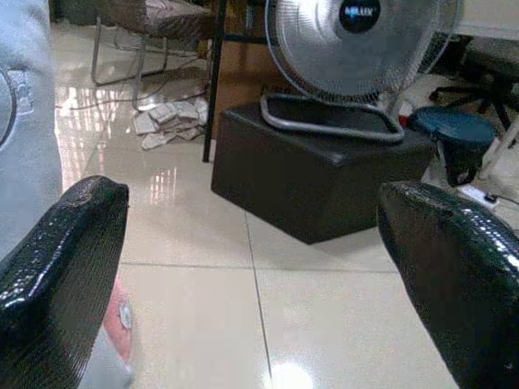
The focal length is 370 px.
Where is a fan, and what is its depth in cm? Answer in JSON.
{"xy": [362, 25], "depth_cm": 87.3}
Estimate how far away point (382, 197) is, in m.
0.103
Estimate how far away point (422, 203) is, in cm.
8.2
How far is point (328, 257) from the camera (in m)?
1.038
